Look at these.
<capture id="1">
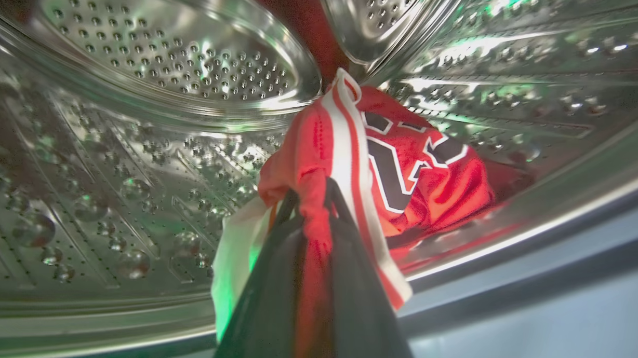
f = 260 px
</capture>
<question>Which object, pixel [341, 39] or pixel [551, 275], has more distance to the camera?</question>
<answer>pixel [341, 39]</answer>
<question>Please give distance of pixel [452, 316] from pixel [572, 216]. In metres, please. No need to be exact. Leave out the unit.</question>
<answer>0.09</answer>
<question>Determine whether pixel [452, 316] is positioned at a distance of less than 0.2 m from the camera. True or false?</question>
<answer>true</answer>
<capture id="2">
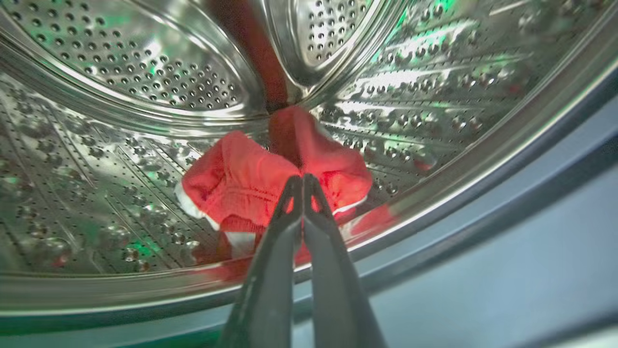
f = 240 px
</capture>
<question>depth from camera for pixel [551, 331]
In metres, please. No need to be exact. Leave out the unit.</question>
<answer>0.11</answer>
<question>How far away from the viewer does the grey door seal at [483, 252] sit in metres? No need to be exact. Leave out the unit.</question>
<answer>0.14</answer>
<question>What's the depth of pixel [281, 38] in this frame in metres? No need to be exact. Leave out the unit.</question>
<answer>0.34</answer>
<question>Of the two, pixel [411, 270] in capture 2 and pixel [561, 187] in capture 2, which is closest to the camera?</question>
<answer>pixel [561, 187] in capture 2</answer>
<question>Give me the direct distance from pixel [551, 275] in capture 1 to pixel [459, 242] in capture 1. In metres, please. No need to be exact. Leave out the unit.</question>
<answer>0.05</answer>
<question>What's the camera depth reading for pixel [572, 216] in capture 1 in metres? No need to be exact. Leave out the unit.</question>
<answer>0.14</answer>
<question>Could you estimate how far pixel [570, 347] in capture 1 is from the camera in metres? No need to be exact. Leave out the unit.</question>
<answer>0.12</answer>
